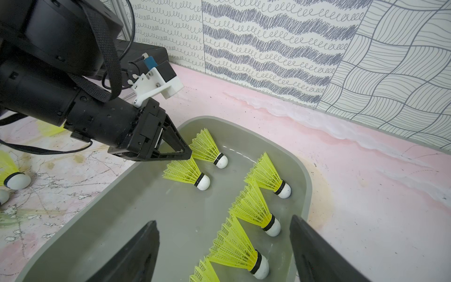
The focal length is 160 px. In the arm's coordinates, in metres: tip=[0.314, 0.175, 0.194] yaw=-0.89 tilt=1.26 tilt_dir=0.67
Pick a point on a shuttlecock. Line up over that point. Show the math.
Shuttlecock: pixel (204, 148)
Spot straight below the gripper: (218, 273)
Gap right in the picture ≈ -0.034 m
Gap up in the picture ≈ 0.173 m
Picture right, in the arm's axes = (cos(yaw), sin(yaw)) = (cos(-0.89), sin(-0.89)) = (0.629, -0.777)
Picture up, in the arm's axes = (-sin(yaw), cos(yaw)) = (0.777, 0.629)
Move = gap right × picture right + gap up × picture up = -0.034 × (0.629, -0.777) + 0.173 × (0.777, 0.629) = (0.113, 0.135) m
Target = tip + move = (0.314, 0.175) + (0.113, 0.135) = (0.427, 0.310) m
Length of the move = √(0.113² + 0.135²) = 0.176 m
Lined up to begin with (within 0.02 m)? 0.176 ≥ 0.02, so no
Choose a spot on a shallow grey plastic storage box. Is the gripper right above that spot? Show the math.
Shallow grey plastic storage box: pixel (141, 198)
Spot straight below the gripper: (218, 273)
Gap right in the picture ≈ -0.139 m
Gap up in the picture ≈ 0.096 m
Picture right, in the arm's axes = (cos(yaw), sin(yaw)) = (cos(-0.89), sin(-0.89)) = (0.629, -0.777)
Picture up, in the arm's axes = (-sin(yaw), cos(yaw)) = (0.777, 0.629)
Move = gap right × picture right + gap up × picture up = -0.139 × (0.629, -0.777) + 0.096 × (0.777, 0.629) = (-0.013, 0.168) m
Target = tip + move = (0.314, 0.175) + (-0.013, 0.168) = (0.301, 0.343) m
Length of the move = √((-0.013)² + 0.168²) = 0.169 m
Lined up (within 0.02 m)? 0.169 ≥ 0.02, so no
